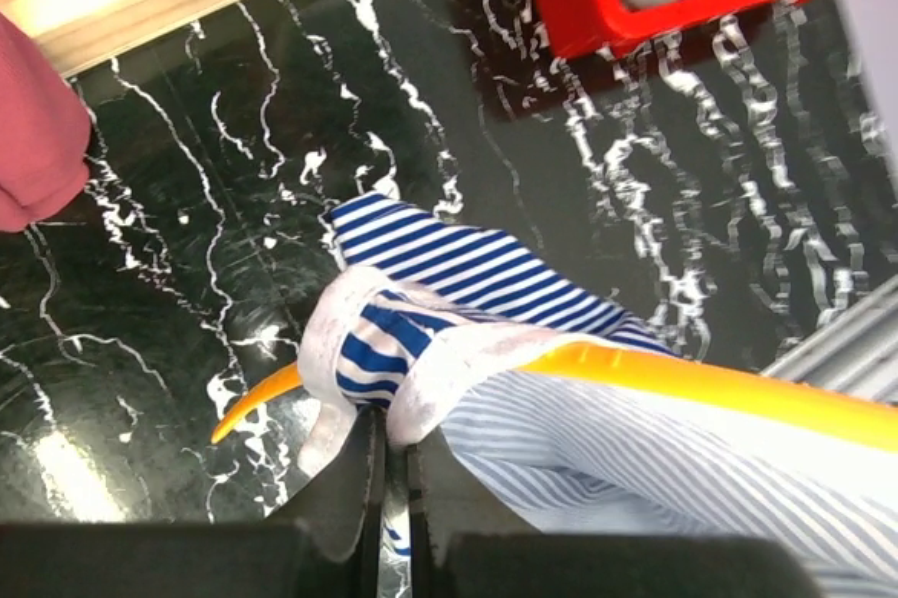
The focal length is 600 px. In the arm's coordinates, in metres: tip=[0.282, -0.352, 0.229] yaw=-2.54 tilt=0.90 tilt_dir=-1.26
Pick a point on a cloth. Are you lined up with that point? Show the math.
Cloth: at (3, 129)
Where the gripper would land if lowered vertically: (282, 371)
Offset right in the image ≈ -0.131 m
Offset up in the image ≈ 0.112 m
Image right, in the arm's axes = (cos(yaw), sin(yaw)) = (cos(-2.54), sin(-2.54)) = (-0.824, -0.566)
Image up, in the arm's axes = (-sin(yaw), cos(yaw)) = (0.566, -0.824)
Move = offset right · image right + offset up · image up = -0.131 · (-0.824, -0.566) + 0.112 · (0.566, -0.824) = (0.171, -0.018) m
Goal = tip + move = (0.282, -0.352) + (0.171, -0.018) = (0.453, -0.370) m
Distance to move = √(0.171² + (-0.018)²) = 0.172 m
Lined up (within 0.02 m)? 0.172 ≥ 0.02, so no
